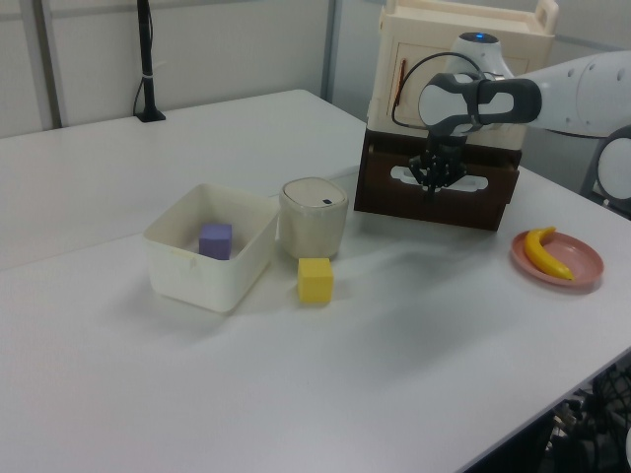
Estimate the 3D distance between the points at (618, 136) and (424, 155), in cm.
54.1
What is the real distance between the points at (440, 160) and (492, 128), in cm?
18.8
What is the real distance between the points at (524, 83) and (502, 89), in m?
0.034
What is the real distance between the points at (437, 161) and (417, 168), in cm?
4.3
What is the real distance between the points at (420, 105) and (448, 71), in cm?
11.6
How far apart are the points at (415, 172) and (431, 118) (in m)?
0.246
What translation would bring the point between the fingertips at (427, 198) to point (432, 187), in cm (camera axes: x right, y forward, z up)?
0.5, -2.9, 2.1
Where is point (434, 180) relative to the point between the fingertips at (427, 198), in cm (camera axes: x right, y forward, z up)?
0.9, -3.0, 3.5
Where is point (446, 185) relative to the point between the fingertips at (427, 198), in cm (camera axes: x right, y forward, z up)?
3.1, -4.1, 2.4
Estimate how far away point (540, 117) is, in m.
0.823
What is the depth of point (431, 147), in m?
1.168
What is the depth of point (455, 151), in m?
1.157
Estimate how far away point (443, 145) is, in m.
1.148
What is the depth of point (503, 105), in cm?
85.3
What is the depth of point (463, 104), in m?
0.920
